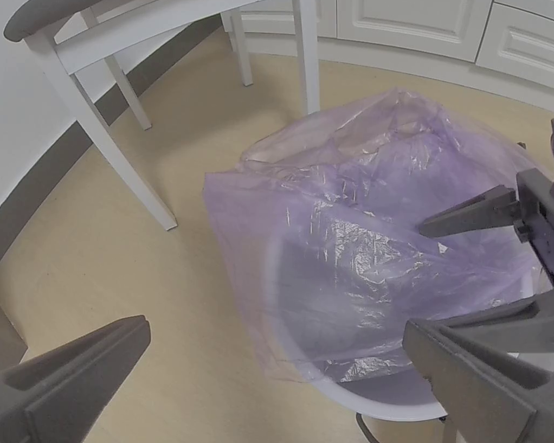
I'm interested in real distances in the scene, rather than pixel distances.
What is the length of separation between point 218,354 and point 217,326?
0.046 metres

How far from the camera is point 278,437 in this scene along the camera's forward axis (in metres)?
0.353

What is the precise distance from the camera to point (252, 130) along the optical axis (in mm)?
651

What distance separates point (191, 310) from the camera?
1.527 ft

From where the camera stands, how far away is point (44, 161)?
0.620 metres

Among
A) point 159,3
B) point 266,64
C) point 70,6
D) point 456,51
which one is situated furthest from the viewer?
point 266,64

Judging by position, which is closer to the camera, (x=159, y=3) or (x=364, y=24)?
(x=159, y=3)

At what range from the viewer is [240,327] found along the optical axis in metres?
0.443

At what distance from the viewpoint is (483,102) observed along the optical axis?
2.038 ft

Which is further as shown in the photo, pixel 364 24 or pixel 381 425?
pixel 364 24

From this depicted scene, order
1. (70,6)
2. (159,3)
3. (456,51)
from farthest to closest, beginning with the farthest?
(456,51) → (159,3) → (70,6)

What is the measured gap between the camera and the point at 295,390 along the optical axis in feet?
1.266

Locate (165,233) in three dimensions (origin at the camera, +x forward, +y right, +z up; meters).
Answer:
(0.548, -0.225, -0.028)

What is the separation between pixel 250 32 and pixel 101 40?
71.0 cm

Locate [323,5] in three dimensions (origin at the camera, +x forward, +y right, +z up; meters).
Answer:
(0.631, 0.131, 0.593)

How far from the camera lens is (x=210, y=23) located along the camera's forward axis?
3.219 ft

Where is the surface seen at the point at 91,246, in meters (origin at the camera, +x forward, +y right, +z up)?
(0.554, -0.409, -0.065)

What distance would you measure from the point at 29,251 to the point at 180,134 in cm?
49.6

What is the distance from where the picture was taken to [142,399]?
395 millimetres

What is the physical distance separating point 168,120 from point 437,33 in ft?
2.535

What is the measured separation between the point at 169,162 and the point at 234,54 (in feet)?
1.695

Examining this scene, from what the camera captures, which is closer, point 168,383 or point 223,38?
point 168,383

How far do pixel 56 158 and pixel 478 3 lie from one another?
1.175 meters
